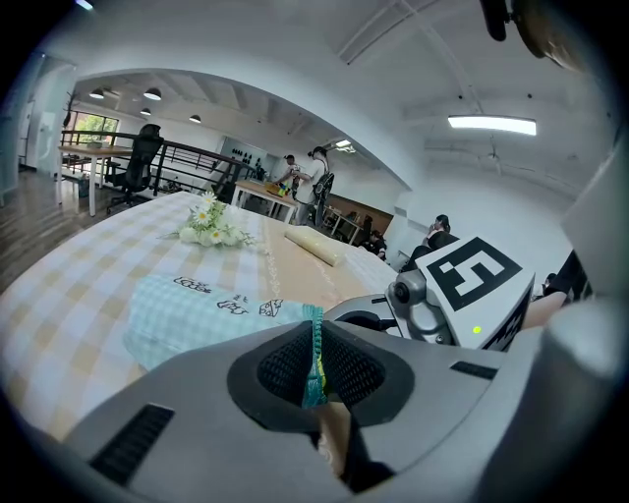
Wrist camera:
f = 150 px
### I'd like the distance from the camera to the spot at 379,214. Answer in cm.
Close to 408.2 cm.

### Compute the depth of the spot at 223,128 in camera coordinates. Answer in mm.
Roughly 3635 mm.

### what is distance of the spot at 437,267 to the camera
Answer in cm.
Roughly 10.6 cm.

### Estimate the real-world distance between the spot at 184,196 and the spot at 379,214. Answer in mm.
That's roughly 4445 mm.

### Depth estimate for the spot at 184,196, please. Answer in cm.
Close to 49.4 cm.

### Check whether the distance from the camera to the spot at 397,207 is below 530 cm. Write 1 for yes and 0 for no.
1

